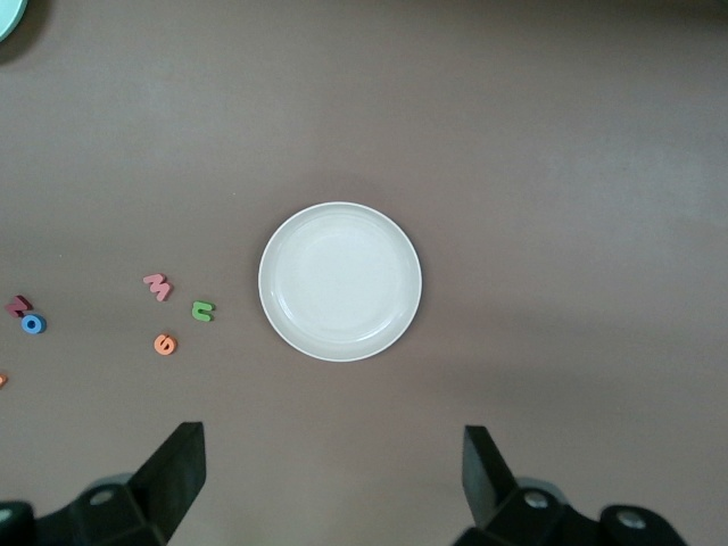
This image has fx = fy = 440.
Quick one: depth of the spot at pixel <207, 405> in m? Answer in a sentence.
In this image, the depth of the spot at pixel <207, 405> is roughly 0.594 metres.
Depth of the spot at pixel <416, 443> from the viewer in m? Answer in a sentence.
The photo places the spot at pixel <416, 443> at a depth of 0.600 metres.
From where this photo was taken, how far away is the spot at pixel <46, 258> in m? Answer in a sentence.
Seen from the camera, the spot at pixel <46, 258> lies at a depth of 0.559 metres.
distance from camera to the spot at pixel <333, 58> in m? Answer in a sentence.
From where the picture was taken, the spot at pixel <333, 58> is about 0.515 metres away.
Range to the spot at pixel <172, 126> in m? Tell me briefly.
The spot at pixel <172, 126> sits 0.529 metres from the camera.
